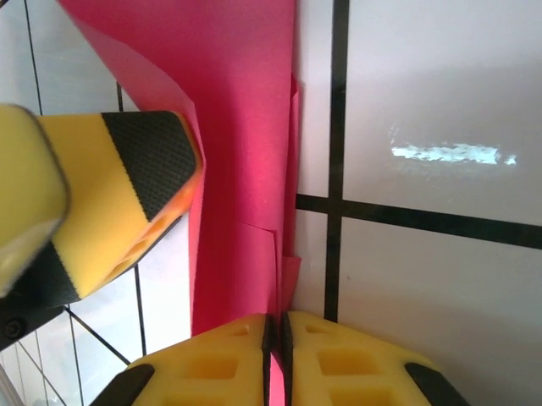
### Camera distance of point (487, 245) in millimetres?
roughly 60 mm

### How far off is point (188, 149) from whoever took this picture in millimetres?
roughly 78 mm

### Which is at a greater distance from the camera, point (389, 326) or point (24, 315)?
point (24, 315)

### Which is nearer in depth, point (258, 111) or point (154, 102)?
point (258, 111)

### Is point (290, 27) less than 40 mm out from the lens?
nope

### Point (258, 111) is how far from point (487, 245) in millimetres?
roughly 56 mm

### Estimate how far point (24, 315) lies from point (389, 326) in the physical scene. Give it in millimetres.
roughly 107 mm

